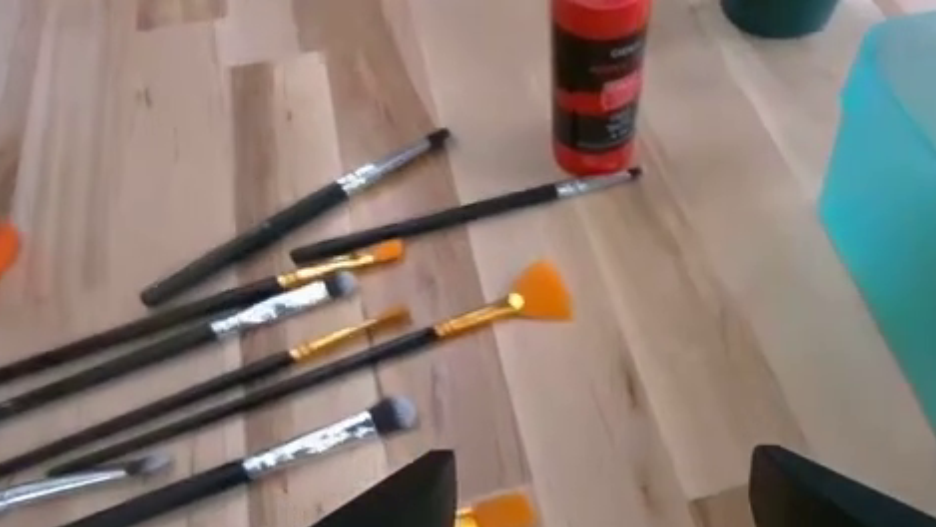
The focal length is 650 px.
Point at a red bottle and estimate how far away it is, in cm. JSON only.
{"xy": [587, 36], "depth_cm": 20.8}
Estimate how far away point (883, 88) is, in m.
0.193
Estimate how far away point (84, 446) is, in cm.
20.9
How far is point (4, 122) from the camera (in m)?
0.282
